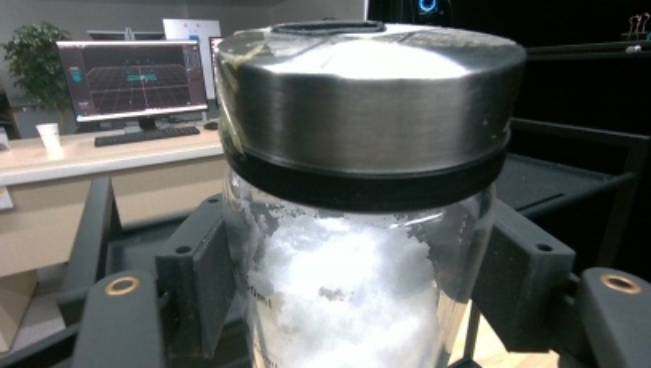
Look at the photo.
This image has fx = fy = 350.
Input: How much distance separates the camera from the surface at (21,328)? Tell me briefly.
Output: The surface at (21,328) sits about 58.7in away.
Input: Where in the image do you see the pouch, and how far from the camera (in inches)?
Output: This photo doesn't show any pouch.
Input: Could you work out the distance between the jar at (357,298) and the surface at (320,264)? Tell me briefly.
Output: Roughly 0.4in.
